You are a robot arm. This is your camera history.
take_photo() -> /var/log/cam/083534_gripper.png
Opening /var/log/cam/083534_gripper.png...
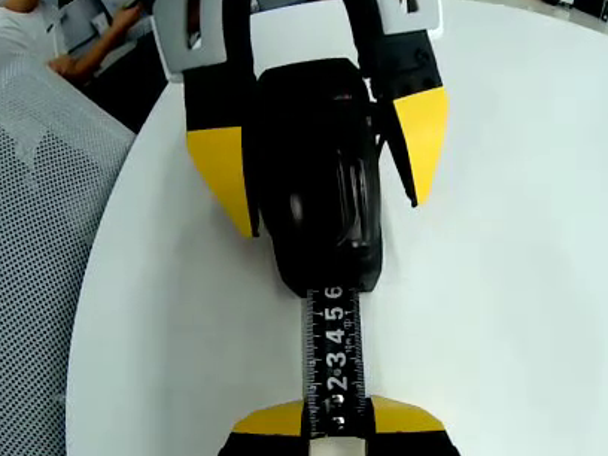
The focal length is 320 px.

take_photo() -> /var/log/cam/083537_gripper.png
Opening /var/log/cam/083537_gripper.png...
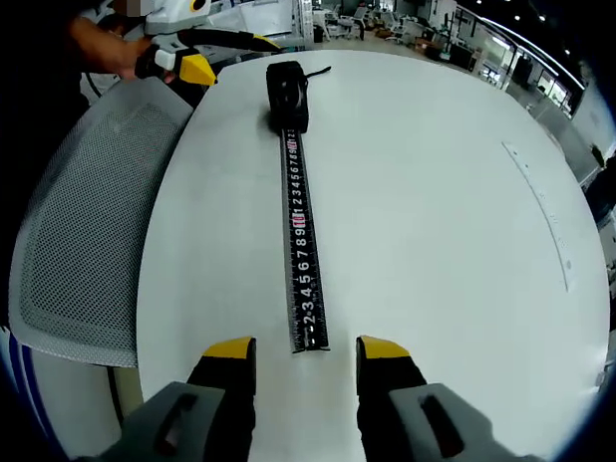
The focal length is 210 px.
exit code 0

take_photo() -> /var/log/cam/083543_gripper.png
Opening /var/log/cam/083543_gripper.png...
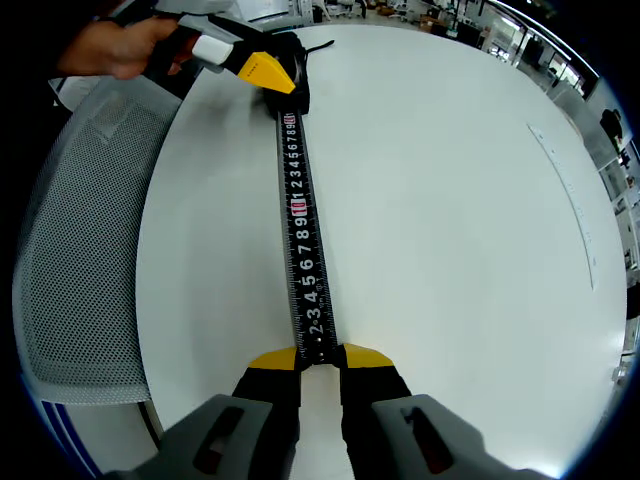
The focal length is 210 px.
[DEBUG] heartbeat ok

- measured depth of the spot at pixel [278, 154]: 162 mm
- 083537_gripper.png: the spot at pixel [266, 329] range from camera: 146 mm
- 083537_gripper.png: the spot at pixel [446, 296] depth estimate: 147 mm
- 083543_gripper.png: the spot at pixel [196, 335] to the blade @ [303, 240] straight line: 112 mm
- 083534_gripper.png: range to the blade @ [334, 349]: 120 mm
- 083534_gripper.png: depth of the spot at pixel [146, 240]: 188 mm
